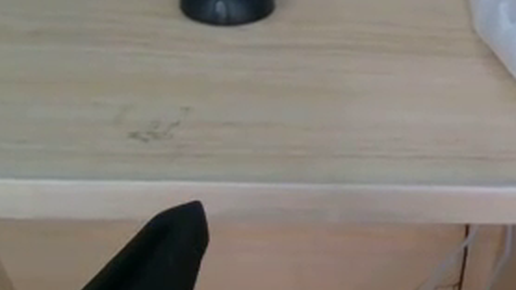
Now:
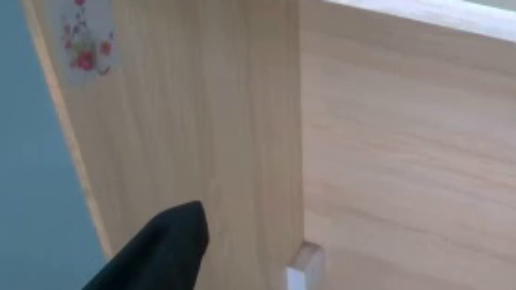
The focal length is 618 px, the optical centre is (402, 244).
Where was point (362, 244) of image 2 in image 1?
out of view
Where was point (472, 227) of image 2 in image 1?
[235, 282]
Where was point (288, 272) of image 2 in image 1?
out of view
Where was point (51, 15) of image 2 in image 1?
out of view
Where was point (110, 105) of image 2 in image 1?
out of view
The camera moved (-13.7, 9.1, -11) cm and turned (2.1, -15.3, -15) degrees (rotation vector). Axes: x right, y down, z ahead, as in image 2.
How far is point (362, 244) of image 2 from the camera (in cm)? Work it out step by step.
Same point in image 1: out of view, so can't triangulate
Depth by eye ≈ 120.9 cm
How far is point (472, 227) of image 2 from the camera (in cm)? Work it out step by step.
Same point in image 1: (235, 282)
Lens distortion: small
Without the rotation = (235, 282) rotated by (-2.1, 15.3, 15) degrees = (395, 281)
Disparity in x = 395 - 472 = -77 px
Pixels from centre = 395 - 402 = -7 px
Depth = (focal length × move right - pixels from centre × move ahead) / disparity = (618 × (-13.7) - (-7) × (-11)) / (-77) = (-8466.6 - 77) / (-77) = -8543.6 / (-77) = 111.0 cm
